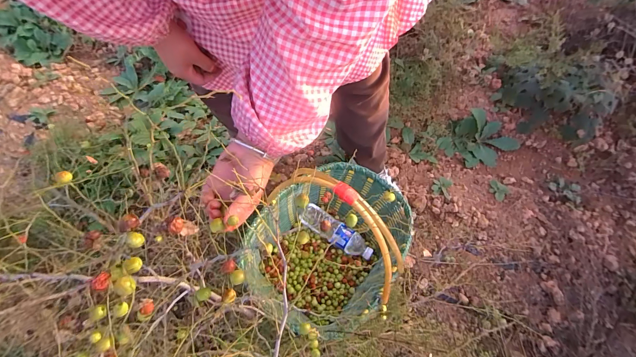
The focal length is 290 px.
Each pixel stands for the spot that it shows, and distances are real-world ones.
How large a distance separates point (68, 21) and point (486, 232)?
105.9 cm

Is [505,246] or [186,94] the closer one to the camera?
[505,246]

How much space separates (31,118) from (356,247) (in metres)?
1.327

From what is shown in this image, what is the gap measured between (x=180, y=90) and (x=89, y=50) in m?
0.570

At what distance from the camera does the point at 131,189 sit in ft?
3.074

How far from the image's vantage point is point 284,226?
2.701ft

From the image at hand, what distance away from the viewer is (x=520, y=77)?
1061 millimetres

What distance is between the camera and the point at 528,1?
142.5 cm

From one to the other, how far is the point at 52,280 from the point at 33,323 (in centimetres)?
12.4

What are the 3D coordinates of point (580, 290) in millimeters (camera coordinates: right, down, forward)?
(739, 316, 812)

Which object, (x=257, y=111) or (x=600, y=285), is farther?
(x=600, y=285)

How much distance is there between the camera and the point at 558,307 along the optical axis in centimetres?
80.3

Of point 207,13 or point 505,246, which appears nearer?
point 207,13

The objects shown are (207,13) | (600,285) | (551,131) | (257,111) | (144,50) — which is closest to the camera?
(257,111)

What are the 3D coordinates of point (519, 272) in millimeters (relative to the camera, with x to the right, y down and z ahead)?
(597, 279, 854)

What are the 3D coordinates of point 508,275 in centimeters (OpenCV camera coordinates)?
(55.9, 28.5, 84.7)

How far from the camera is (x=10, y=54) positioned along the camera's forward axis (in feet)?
4.272

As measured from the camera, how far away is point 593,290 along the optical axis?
81.3 cm

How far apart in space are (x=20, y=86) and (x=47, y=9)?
1.320m

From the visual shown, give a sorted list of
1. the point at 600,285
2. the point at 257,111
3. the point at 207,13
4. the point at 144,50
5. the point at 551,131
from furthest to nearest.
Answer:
1. the point at 144,50
2. the point at 551,131
3. the point at 600,285
4. the point at 207,13
5. the point at 257,111

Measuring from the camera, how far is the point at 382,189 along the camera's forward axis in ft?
2.579

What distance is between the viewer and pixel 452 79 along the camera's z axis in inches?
44.08

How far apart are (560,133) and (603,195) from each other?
252 mm
